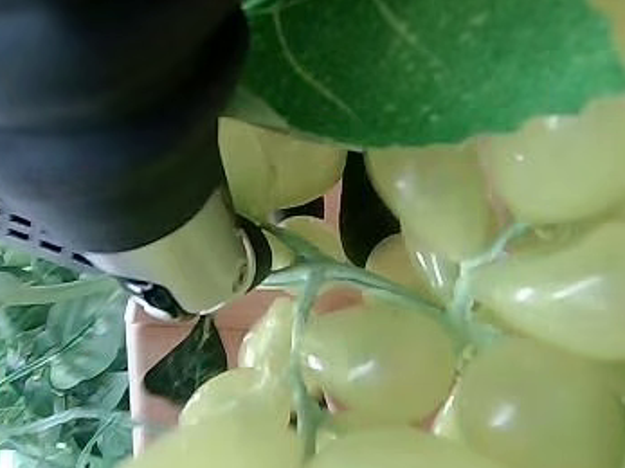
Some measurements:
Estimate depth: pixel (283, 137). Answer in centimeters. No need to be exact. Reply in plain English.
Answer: 10 cm.
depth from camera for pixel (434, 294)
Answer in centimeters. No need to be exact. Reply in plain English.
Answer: Around 9 cm.
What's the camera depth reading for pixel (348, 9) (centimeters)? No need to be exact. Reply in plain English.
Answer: I'd say 7 cm.
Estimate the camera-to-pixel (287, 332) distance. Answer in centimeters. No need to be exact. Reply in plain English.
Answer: Looks like 10 cm.
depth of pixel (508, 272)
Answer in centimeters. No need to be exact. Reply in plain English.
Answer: Pixel (508, 272) sits about 8 cm away.
